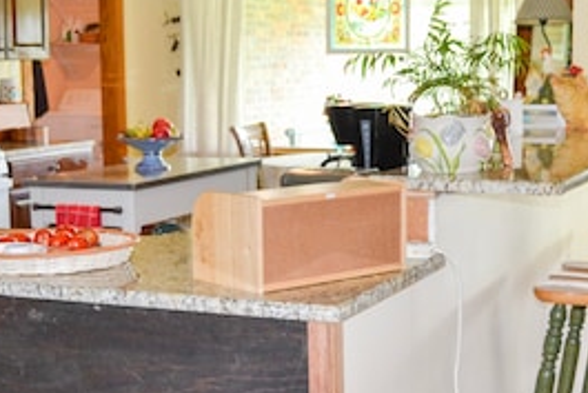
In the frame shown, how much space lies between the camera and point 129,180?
4953 mm

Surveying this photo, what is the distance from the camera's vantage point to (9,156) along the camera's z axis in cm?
589

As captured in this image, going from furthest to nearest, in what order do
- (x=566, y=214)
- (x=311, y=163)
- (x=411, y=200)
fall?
(x=311, y=163) > (x=566, y=214) > (x=411, y=200)

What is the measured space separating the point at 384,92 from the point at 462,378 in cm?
465

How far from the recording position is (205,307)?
83.0 inches

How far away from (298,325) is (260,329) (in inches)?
2.9

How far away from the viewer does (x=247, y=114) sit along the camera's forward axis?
24.5 feet

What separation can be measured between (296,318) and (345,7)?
17.3ft

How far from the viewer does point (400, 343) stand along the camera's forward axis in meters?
2.39

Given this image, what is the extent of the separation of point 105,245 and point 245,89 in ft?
16.6

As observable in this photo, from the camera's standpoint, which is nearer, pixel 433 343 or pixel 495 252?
pixel 433 343

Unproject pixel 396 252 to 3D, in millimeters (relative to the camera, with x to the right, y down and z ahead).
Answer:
(198, 108, 2307)

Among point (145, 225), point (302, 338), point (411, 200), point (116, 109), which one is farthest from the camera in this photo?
point (116, 109)

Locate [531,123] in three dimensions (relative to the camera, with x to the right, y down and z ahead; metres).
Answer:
(0.78, -0.24, 3.89)

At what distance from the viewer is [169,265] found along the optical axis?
94.6 inches

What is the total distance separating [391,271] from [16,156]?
398 centimetres

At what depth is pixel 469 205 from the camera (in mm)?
2805

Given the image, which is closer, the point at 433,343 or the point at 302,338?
the point at 302,338

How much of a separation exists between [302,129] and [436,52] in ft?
15.7

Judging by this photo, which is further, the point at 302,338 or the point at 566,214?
the point at 566,214

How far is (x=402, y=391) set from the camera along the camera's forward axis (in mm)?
2423

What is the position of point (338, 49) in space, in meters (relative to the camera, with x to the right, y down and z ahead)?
(0.27, -0.89, 7.19)

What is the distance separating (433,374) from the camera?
2.61m
